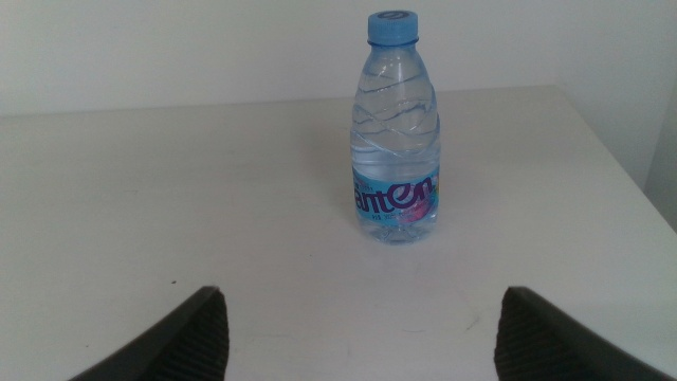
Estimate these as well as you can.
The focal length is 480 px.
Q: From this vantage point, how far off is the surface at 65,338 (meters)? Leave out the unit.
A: 0.320
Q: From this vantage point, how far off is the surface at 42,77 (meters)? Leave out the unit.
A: 0.645
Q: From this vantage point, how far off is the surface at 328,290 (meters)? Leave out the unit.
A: 0.337
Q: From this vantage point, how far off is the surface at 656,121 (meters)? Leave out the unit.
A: 0.617
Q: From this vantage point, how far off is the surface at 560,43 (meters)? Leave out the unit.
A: 0.574
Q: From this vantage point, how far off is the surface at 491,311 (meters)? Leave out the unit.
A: 0.310
